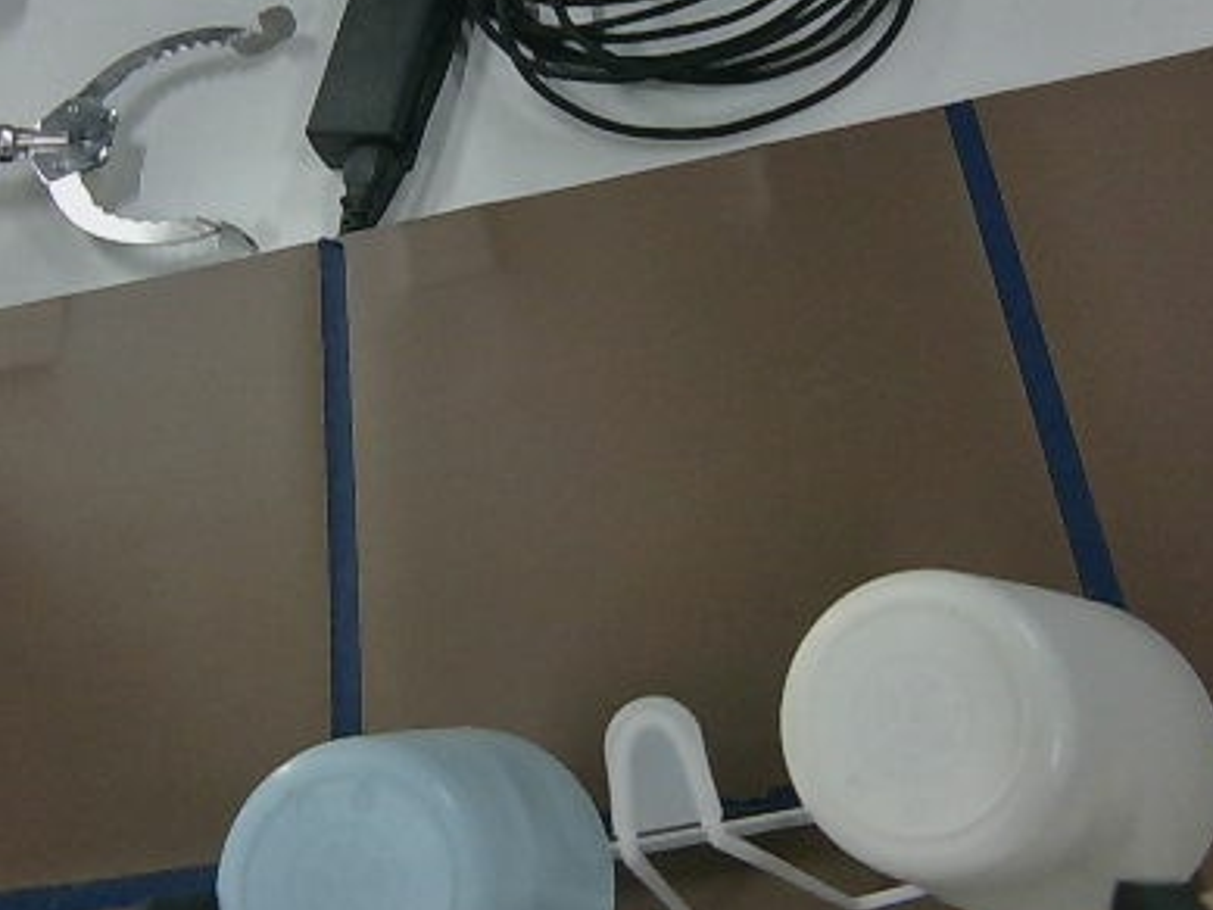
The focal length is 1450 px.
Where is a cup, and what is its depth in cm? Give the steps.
Pixel: (1005, 743)
Endpoints: (967, 908), (1037, 591)
Size in pixels = sqrt((1037 - 967)^2 + (908 - 591)^2) = 325 px
Actual size ≈ 6.1 cm
Distance = focal length * actual size / size in pixels = 1450 * 6.1 / 325 = 27.2 cm
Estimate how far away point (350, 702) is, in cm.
47.0
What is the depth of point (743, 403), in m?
0.483
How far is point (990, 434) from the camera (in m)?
0.456
